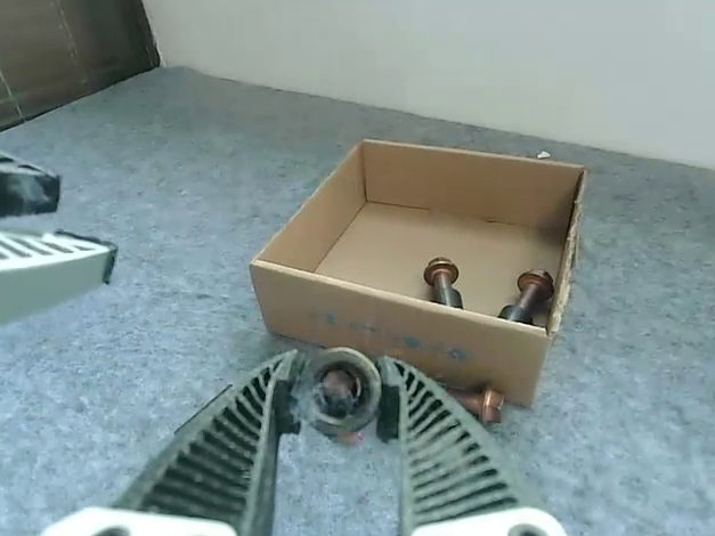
depth of the spot at <437, 497> (cm): 8.1
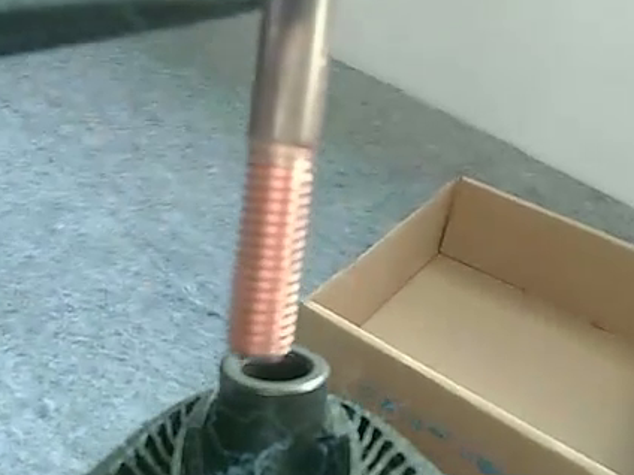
depth of the spot at <118, 371> (cm): 30.3
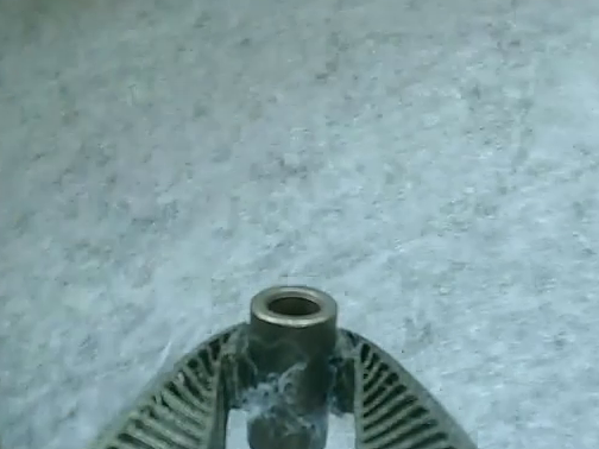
depth of the spot at <316, 69> (cm): 27.4
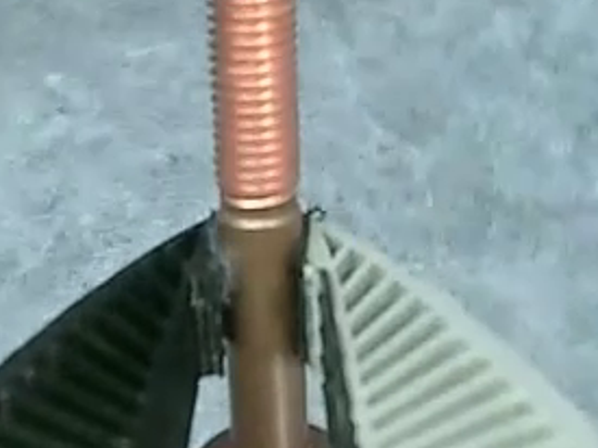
depth of the spot at <46, 9> (cm): 18.4
